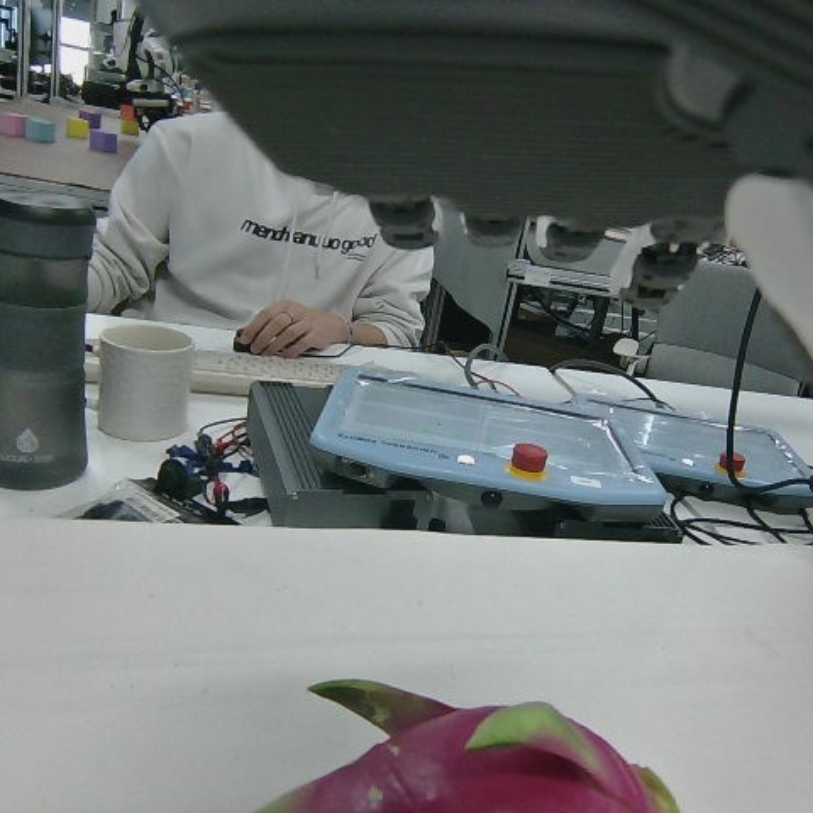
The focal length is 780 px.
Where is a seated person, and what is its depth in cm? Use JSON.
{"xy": [259, 237], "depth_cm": 129.0}
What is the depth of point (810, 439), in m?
1.199
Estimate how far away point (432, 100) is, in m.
0.081
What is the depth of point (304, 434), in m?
0.699
